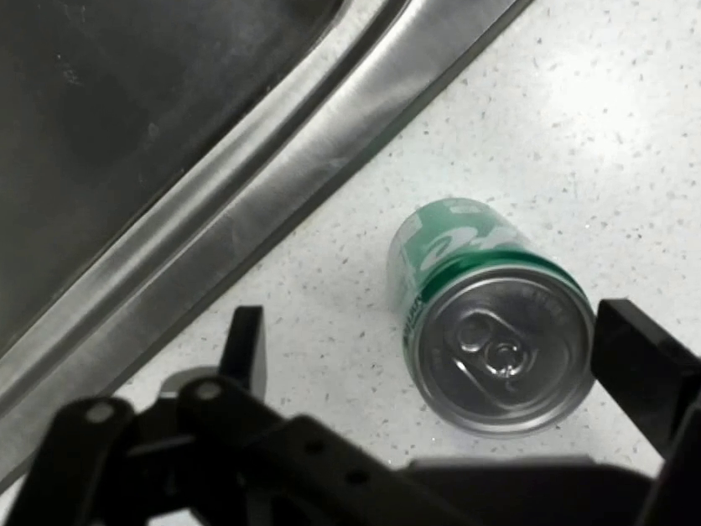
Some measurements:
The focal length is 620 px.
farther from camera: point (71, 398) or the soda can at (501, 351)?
point (71, 398)
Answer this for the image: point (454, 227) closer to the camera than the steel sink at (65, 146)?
yes
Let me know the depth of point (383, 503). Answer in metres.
0.08 metres
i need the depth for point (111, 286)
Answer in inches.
11 inches
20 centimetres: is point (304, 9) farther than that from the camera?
yes
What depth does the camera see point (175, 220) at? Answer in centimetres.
28 centimetres
